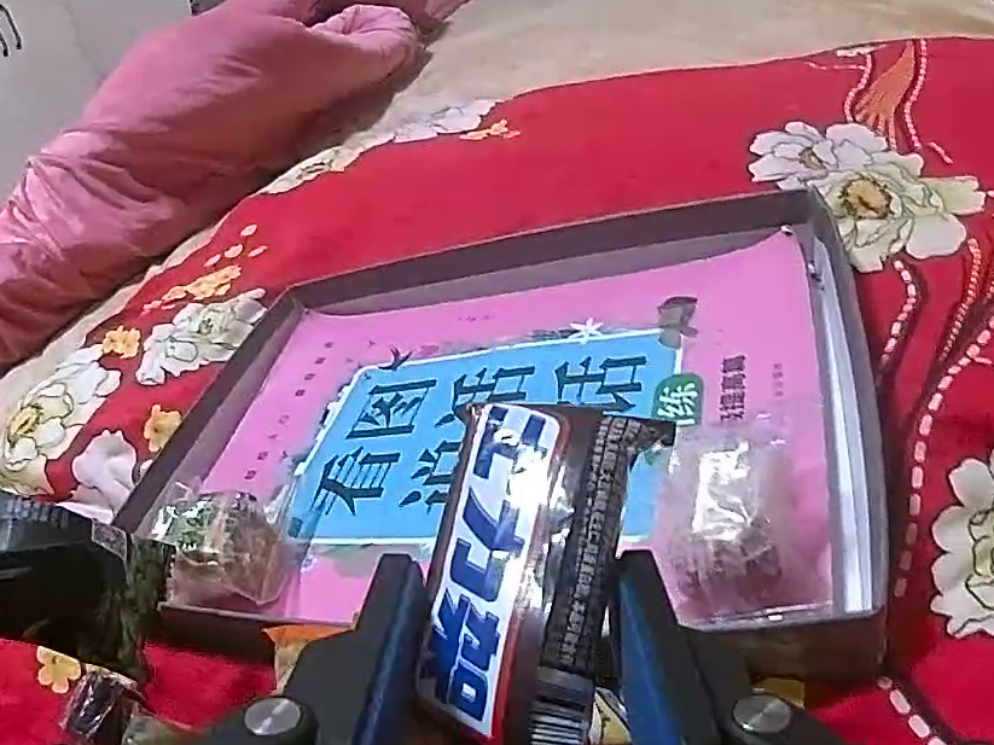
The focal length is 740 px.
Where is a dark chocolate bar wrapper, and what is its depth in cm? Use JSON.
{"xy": [530, 528], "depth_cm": 11.2}
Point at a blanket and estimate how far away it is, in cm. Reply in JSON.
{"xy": [228, 92], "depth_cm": 79.0}
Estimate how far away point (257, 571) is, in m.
0.263
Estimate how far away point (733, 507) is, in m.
0.187
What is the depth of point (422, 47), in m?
1.348
